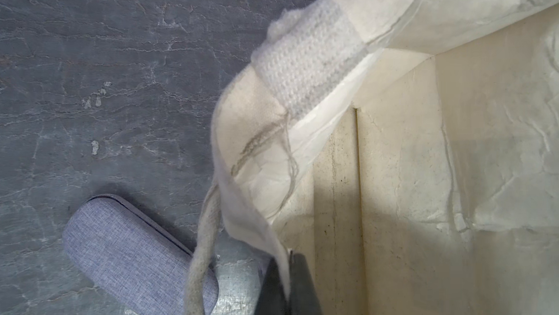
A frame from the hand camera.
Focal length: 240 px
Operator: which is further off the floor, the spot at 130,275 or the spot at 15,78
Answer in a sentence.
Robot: It's the spot at 130,275.
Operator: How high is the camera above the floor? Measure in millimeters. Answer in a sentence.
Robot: It's 308 mm up.
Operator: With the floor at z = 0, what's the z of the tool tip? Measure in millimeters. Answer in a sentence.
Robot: I'd estimate 210 mm.
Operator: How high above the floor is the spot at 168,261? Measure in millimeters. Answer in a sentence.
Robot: It's 37 mm up.
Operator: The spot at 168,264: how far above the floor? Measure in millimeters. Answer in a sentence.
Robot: It's 37 mm up.
